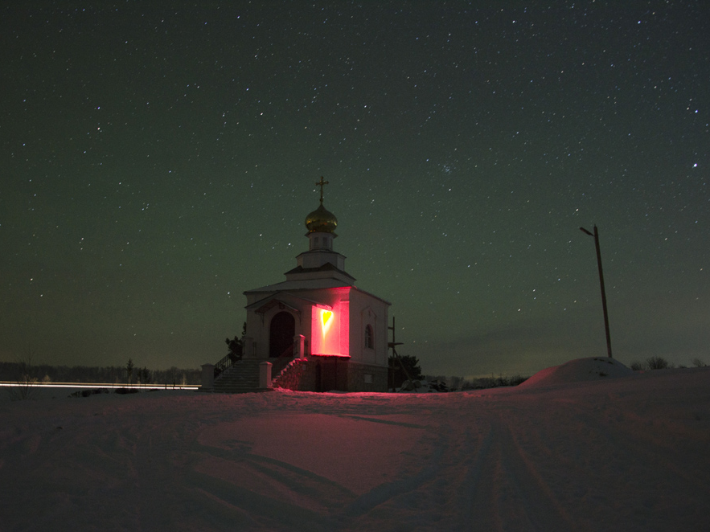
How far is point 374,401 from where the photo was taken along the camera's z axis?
51.0 feet

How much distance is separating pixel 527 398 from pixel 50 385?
37.0 metres

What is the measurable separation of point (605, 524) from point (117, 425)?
8.56m

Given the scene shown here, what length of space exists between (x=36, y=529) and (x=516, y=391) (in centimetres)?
1547

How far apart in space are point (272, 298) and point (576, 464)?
69.9 feet

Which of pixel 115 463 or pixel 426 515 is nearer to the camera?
pixel 426 515

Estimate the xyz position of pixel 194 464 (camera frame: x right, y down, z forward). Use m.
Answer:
(-2.10, 2.60, 6.73)

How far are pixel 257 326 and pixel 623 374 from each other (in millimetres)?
17184

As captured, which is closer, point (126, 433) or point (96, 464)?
point (96, 464)

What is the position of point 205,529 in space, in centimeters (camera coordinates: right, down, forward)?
(-136, 241, 471)

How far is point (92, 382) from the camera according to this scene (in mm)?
52655

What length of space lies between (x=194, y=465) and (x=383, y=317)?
86.9 ft

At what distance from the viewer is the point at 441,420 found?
10423 millimetres

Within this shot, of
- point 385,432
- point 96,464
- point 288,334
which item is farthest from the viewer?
point 288,334

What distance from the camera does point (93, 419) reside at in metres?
10.9

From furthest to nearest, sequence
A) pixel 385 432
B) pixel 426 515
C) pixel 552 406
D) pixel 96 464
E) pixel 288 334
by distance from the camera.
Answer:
pixel 288 334 → pixel 552 406 → pixel 385 432 → pixel 96 464 → pixel 426 515

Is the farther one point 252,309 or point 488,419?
point 252,309

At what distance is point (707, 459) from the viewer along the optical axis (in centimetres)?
624

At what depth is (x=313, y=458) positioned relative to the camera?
7096 millimetres

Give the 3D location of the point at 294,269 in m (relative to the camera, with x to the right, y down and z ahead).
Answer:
(-3.83, 0.26, 32.88)

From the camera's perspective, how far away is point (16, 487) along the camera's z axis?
19.0 feet

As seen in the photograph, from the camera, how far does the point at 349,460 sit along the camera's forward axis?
704 cm

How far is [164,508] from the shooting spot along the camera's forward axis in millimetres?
5220
